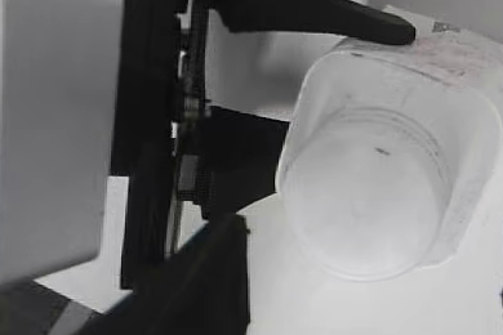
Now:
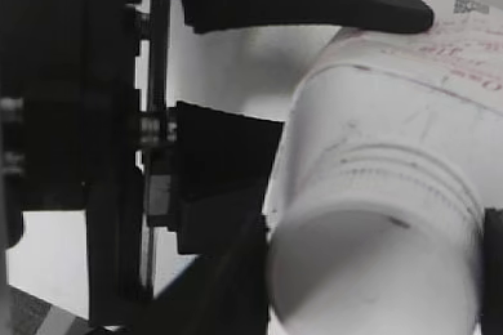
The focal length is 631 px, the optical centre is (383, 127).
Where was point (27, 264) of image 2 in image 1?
hidden
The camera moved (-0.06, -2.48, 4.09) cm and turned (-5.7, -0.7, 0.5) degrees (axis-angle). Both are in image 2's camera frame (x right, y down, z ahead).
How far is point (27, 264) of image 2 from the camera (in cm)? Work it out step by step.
In image 1: hidden, so can't triangulate
Estimated depth ~ 28.4 cm
